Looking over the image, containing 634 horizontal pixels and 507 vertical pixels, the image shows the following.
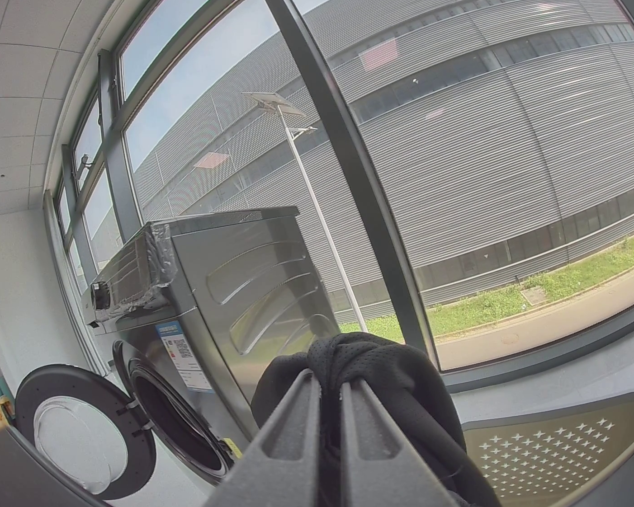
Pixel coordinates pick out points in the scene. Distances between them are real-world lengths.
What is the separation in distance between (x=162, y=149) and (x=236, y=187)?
0.70 meters

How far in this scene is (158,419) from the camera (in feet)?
1.59

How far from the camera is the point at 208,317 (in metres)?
0.29

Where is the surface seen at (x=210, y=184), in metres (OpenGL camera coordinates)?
(-0.522, 0.337, -1.070)

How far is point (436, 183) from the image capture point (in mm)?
637

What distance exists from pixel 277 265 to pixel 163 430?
22.36 inches

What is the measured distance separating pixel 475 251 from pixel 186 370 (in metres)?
0.79

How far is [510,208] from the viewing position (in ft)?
1.86

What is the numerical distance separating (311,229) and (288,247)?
0.37m

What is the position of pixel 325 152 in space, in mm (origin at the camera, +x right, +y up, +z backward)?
(30, 362, -794)

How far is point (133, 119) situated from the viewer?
1293 mm

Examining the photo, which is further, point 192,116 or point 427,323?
point 192,116

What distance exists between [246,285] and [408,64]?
31.26 inches

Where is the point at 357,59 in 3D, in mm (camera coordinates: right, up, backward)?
(133, 650, -636)

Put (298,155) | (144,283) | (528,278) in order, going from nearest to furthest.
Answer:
(144,283) → (528,278) → (298,155)

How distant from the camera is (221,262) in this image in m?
0.34

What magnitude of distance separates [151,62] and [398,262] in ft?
6.38

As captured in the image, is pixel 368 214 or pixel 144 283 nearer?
pixel 144 283

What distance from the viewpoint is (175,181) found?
1193 millimetres

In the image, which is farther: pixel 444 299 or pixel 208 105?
pixel 208 105

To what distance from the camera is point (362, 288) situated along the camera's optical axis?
0.81m

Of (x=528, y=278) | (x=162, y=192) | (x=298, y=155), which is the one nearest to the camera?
(x=528, y=278)

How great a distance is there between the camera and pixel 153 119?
1203 mm
